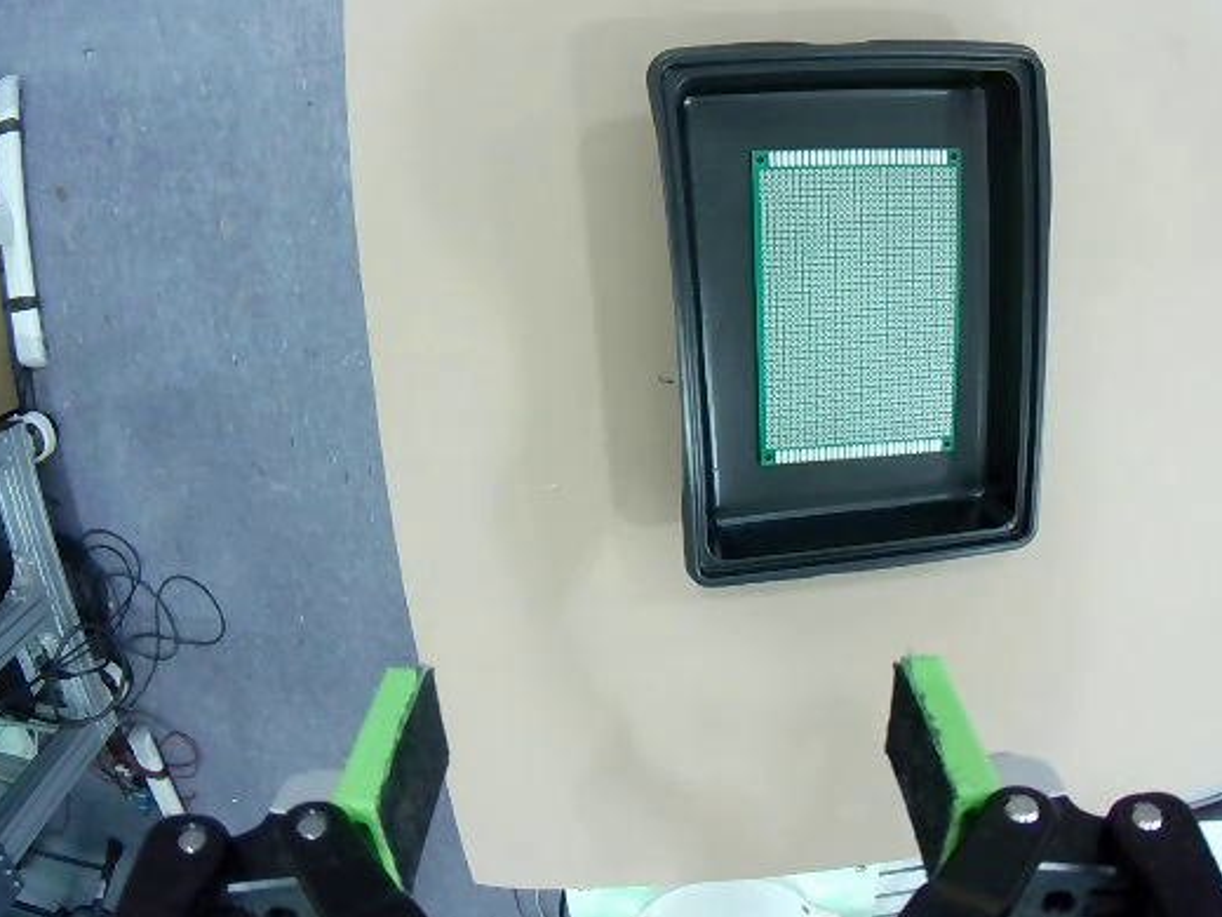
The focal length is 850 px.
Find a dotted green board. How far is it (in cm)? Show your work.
Position in the image: (856, 226)
Opposite edges: (856, 148), (864, 456)
Apparent size = sqrt((864 - 856)^2 + (456 - 148)^2) = 308 px
Real size ≈ 11.9 cm
Distance from the camera = focal length * real size / apparent size = 850 * 11.9 / 308 = 32.8 cm
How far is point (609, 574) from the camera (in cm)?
34.4
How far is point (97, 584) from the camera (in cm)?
131.4
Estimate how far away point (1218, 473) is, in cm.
34.4
